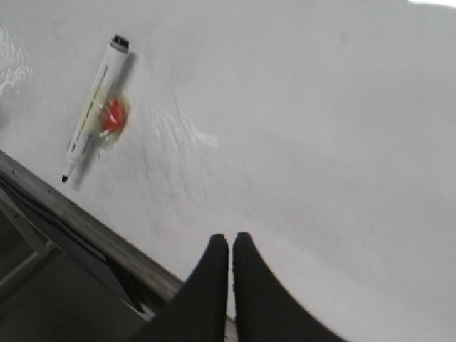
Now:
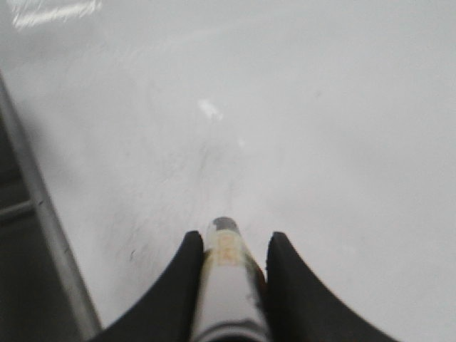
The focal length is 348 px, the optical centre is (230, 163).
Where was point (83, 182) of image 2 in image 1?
[38, 134]
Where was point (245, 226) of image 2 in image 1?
[169, 80]
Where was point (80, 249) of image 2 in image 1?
[58, 184]
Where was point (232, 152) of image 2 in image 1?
[136, 33]
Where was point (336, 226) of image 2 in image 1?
[229, 32]
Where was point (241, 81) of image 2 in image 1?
out of view
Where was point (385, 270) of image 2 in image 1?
[273, 39]
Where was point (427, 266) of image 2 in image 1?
[298, 15]
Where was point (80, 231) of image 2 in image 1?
[51, 171]
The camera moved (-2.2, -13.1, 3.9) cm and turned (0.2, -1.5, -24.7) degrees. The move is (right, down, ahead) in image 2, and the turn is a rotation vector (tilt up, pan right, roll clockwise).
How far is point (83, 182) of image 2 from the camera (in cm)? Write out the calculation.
Match in image 1: (38, 134)
Lens distortion: small
Without the rotation = (38, 134) rotated by (-0.2, 1.5, 24.7) degrees = (78, 61)
Disparity in y = 61 - 182 = -121 px
Pixels from centre = 61 - 163 = -102 px
Depth = (focal length × move down - pixels from centre × move ahead) / disparity = (348 × (-13.1) - (-102) × 3.9) / (-121) = (-4558.8 - (-397.8)) / (-121) = -4161 / (-121) = 34.4 cm
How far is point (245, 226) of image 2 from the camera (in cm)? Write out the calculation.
Match in image 1: (169, 80)
Lens distortion: small
Without the rotation = (169, 80) rotated by (-0.2, 1.5, 24.7) degrees = (218, 66)
Disparity in y = 66 - 226 = -160 px
Pixels from centre = 66 - 163 = -97 px
Depth = (focal length × move down - pixels from centre × move ahead) / disparity = (348 × (-13.1) - (-97) × 3.9) / (-160) = (-4558.8 - (-378.3)) / (-160) = -4180.5 / (-160) = 26.1 cm
